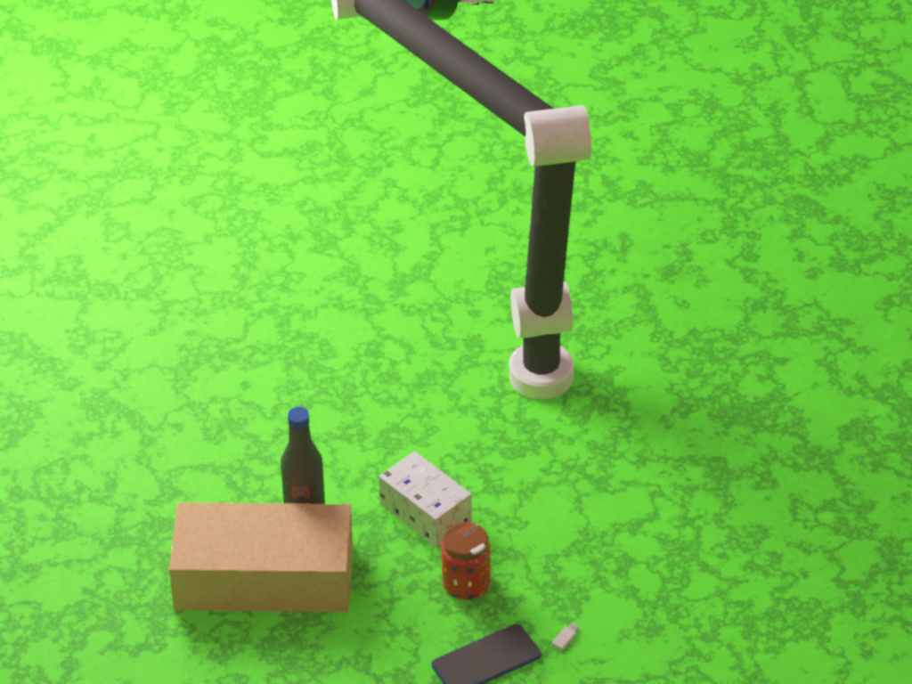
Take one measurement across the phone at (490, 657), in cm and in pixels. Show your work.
Actual size ≈ 14.3 cm
Endpoints: (440, 679), (532, 639)
Size in pixels = √((532 − 440)² + (679 − 639)²) = 100 px
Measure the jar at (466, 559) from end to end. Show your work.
Actual size ≈ 11.1 cm
Endpoints: (466, 522), (466, 599)
Size in pixels = 599 − 522 = 77 px
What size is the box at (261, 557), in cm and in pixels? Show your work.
Actual size ≈ 25.0 cm
Endpoints: (171, 556), (351, 558)
Size in pixels = √((351 − 171)² + (558 − 556)²) = 180 px
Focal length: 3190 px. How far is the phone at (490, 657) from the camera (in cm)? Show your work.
Depth = focal length × actual size / size in pixels = 3190 × 14.3 / 100 = 456.2 cm
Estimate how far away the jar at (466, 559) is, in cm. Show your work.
Depth = focal length × actual size / size in pixels = 3190 × 11.1 / 77 = 459.9 cm
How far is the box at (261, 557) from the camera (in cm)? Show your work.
Depth = focal length × actual size / size in pixels = 3190 × 25.0 / 180 = 443.1 cm
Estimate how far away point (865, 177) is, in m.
5.106
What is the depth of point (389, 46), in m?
5.361
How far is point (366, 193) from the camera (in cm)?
509.4
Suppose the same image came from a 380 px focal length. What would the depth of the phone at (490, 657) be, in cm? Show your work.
Depth = focal length × actual size / size in pixels = 380 × 14.3 / 100 = 54.3 cm
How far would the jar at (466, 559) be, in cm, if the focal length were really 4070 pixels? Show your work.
Depth = focal length × actual size / size in pixels = 4070 × 11.1 / 77 = 586.7 cm
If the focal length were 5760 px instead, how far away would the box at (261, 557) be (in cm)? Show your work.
Depth = focal length × actual size / size in pixels = 5760 × 25.0 / 180 = 800.0 cm
